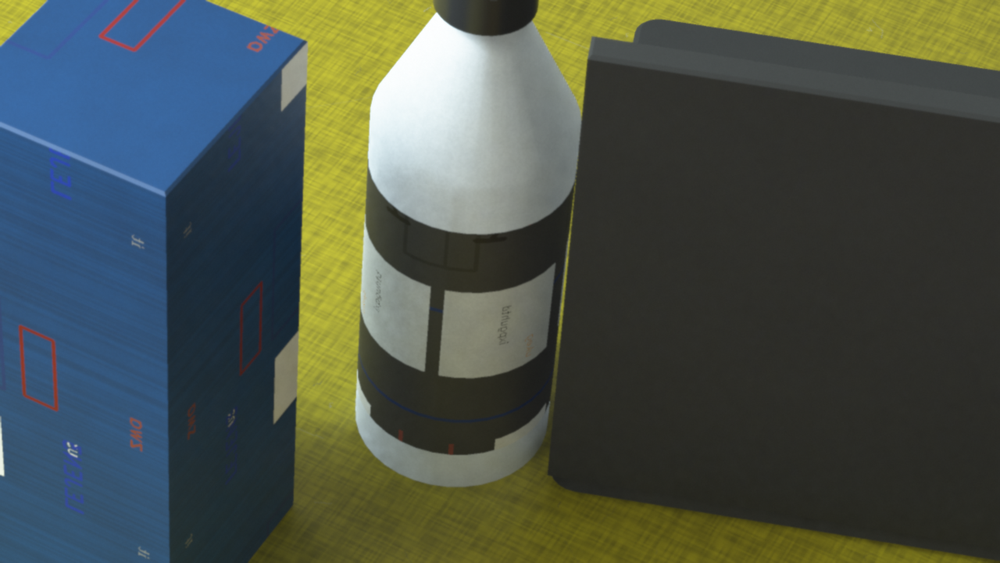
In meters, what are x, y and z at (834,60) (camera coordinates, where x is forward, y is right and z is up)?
(1.133, 0.120, 0.079)

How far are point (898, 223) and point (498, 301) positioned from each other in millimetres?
137

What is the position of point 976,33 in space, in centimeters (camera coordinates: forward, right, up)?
(116.8, 17.6, 9.2)

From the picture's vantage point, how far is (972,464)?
943 millimetres

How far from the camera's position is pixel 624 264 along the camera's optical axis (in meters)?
0.891

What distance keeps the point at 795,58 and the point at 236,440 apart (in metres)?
0.311

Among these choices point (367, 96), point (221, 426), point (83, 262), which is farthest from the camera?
point (367, 96)

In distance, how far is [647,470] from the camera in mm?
975

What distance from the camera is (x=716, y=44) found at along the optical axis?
1.135 meters

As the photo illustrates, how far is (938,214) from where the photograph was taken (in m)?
0.849

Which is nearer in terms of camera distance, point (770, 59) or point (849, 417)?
point (849, 417)

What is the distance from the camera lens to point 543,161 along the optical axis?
90.7 cm

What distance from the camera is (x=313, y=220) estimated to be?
42.28 inches

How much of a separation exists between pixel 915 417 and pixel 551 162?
0.433 feet

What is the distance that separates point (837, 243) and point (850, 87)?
6.3 cm

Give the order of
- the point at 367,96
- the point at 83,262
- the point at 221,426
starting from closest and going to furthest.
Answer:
the point at 83,262 < the point at 221,426 < the point at 367,96

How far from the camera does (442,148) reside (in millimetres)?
900

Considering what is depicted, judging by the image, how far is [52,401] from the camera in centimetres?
88.2

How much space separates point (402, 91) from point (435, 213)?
0.036 meters

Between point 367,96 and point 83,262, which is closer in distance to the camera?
point 83,262

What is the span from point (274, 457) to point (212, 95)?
0.515 feet

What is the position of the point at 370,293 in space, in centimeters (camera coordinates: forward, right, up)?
(95.7, -3.9, -0.4)
